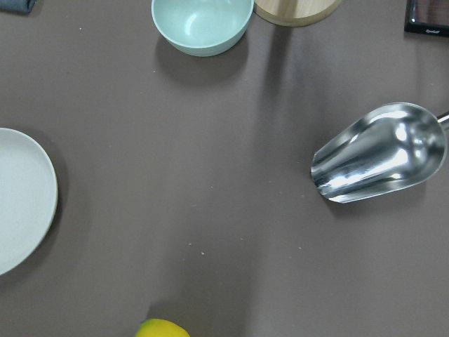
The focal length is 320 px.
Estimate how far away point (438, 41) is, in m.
0.434
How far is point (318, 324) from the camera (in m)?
0.369
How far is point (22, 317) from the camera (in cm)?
40.5
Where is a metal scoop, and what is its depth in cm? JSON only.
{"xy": [391, 150], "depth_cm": 37.9}
